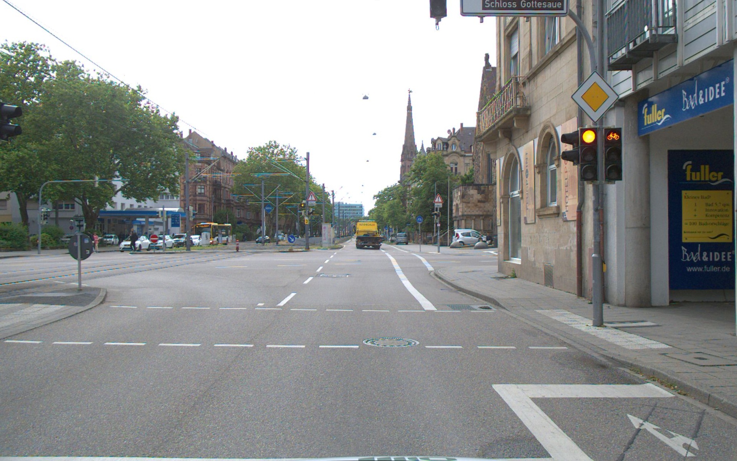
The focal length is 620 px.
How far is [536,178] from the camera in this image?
17.1 m

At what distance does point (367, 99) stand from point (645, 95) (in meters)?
26.1

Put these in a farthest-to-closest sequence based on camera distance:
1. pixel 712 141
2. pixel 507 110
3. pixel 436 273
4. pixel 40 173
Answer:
1. pixel 40 173
2. pixel 436 273
3. pixel 507 110
4. pixel 712 141

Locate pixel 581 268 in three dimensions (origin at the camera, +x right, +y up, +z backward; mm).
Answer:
(4532, -869, -13560)

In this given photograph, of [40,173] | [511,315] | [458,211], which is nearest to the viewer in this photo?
[511,315]

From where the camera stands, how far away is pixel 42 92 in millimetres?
69814

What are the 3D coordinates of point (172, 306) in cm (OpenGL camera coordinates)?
(-398, -150, -1223)

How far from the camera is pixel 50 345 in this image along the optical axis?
25.6ft

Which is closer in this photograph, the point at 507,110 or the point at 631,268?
the point at 631,268

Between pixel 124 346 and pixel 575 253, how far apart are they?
10034 mm

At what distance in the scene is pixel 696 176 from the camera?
12.4 meters

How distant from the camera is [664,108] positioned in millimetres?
11098

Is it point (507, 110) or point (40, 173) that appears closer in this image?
point (507, 110)

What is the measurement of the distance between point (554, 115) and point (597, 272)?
442cm

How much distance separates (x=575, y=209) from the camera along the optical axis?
14.1 m

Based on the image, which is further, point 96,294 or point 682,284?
point 96,294

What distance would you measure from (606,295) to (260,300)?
7283mm

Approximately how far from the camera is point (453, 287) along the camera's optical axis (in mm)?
18814

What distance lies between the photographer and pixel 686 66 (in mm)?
10519

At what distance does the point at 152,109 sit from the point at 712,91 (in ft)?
238

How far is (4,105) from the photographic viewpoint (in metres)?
9.20

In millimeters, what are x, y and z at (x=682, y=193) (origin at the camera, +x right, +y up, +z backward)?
(6130, 633, -12341)

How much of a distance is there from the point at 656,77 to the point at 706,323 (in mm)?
4024
